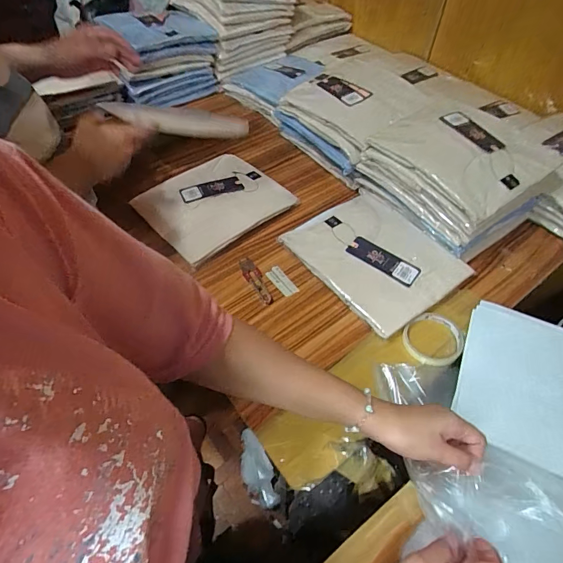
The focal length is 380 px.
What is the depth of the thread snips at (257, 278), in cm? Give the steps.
Edge pixels: (240, 260), (273, 302)
True size ≈ 8.8 cm
Size in the image = √((273 − 240)² + (302 − 260)²) = 53 px
Distance = focal length × true size ÷ size in the image = 380 × 8.8 ÷ 53 = 63.1 cm
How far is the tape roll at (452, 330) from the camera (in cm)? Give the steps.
Edge pixels: (402, 339), (464, 339)
True size ≈ 9.0 cm
Size in the image = 464 − 402 = 62 px
Distance = focal length × true size ÷ size in the image = 380 × 9.0 ÷ 62 = 55.2 cm
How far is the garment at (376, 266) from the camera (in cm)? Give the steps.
Edge pixels: (327, 210), (430, 308)
True size ≈ 24.3 cm
Size in the image = √((430 − 327)² + (308 − 210)²) = 142 px
Distance = focal length × true size ÷ size in the image = 380 × 24.3 ÷ 142 = 65.0 cm
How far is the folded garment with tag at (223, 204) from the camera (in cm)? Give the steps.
Edge pixels: (130, 204), (296, 198)
True size ≈ 32.1 cm
Size in the image = √((296 − 130)² + (204 − 198)²) = 166 px
Distance = focal length × true size ÷ size in the image = 380 × 32.1 ÷ 166 = 73.5 cm
